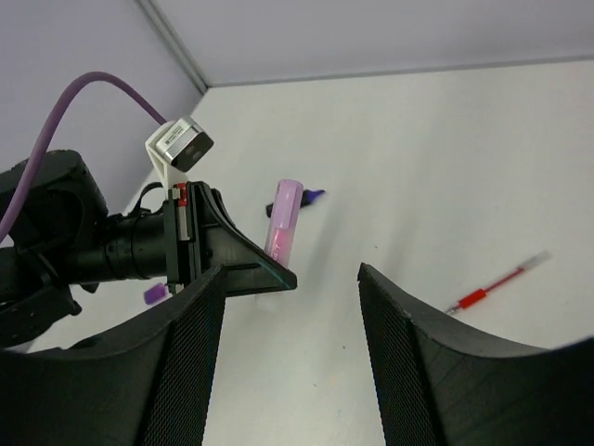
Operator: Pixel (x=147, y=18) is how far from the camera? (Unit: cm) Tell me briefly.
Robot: Close to 79.7 cm.
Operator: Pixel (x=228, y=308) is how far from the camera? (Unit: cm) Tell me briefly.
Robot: Close to 51.7 cm.
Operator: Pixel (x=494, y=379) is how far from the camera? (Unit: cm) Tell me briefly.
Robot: Close to 4.9 cm.
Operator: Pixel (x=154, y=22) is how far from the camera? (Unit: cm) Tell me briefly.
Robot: Close to 80.5 cm.
